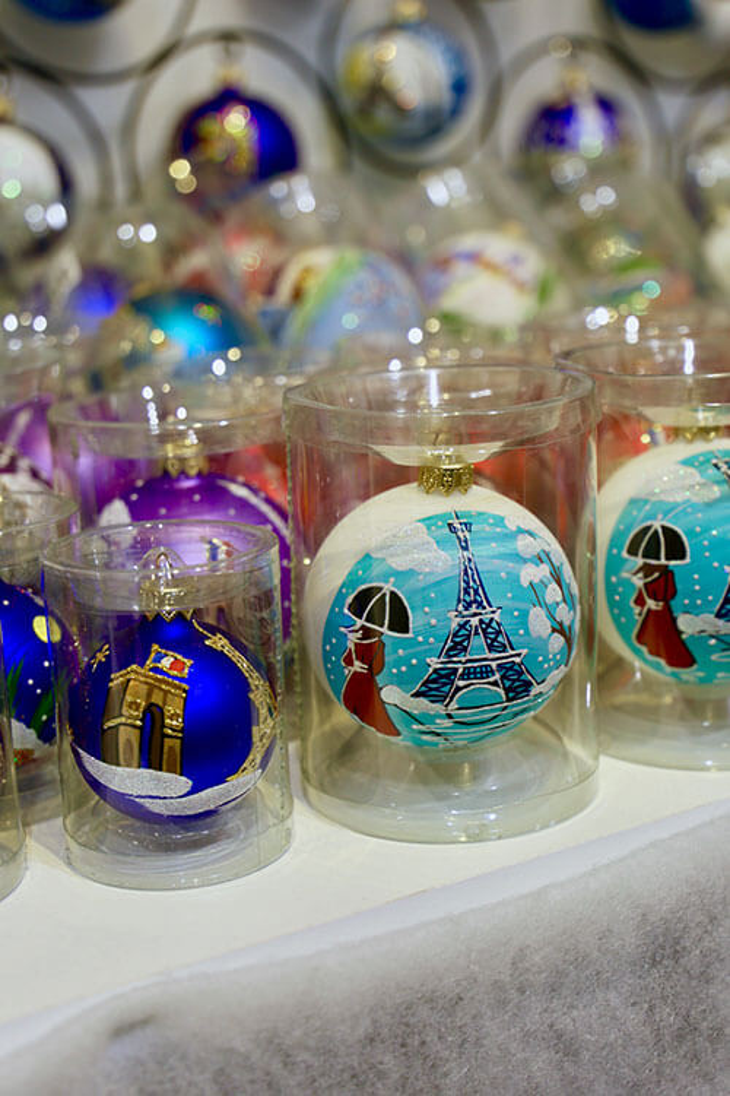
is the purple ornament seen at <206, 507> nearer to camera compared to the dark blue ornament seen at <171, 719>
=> No
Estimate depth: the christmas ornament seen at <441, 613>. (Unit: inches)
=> 23
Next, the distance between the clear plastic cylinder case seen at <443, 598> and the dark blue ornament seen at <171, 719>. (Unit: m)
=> 0.09
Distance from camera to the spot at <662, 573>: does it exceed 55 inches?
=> No
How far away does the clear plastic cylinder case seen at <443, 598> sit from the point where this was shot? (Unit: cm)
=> 59
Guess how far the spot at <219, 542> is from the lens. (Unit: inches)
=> 25
